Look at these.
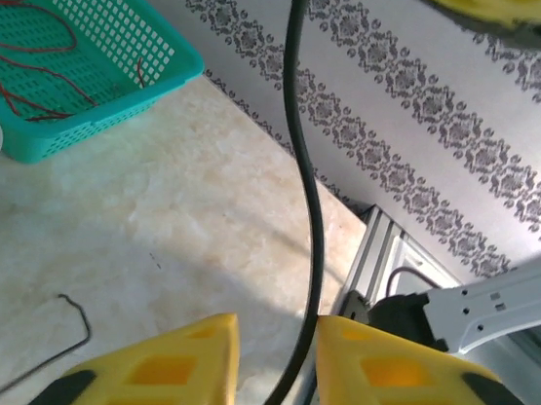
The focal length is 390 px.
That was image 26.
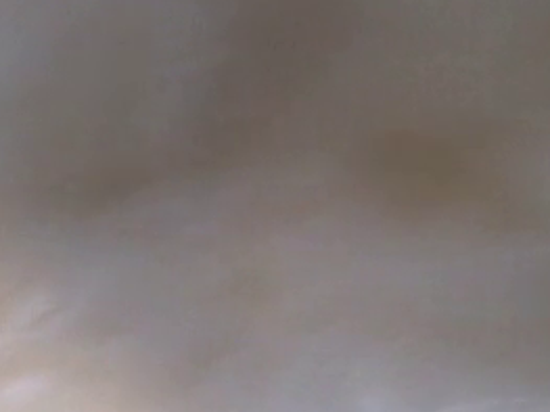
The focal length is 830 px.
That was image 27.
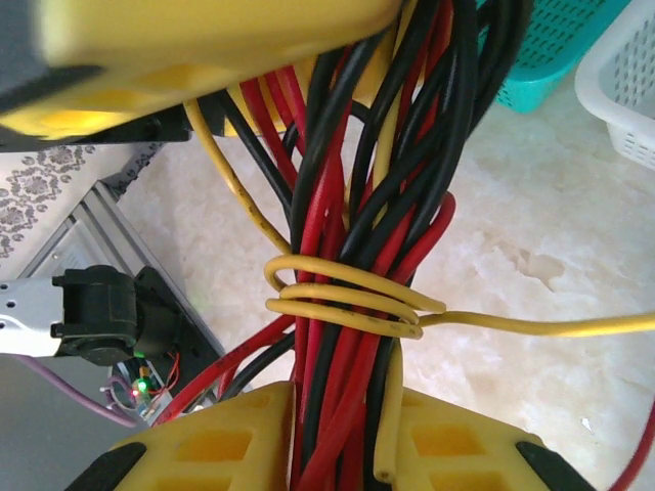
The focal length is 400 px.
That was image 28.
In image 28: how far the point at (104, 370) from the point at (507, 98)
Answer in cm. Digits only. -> 57.9
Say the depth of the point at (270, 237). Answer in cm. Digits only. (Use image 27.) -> 15.4
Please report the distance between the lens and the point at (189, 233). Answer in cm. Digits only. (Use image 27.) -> 15.7
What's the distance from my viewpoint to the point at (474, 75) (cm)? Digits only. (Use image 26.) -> 54.1
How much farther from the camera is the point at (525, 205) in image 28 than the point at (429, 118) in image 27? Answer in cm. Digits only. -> 23.2
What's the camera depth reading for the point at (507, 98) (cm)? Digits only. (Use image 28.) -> 38.2
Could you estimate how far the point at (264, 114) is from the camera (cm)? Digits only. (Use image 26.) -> 72.5
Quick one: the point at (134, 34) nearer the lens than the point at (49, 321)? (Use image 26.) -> no
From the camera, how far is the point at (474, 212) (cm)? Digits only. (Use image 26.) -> 65.4
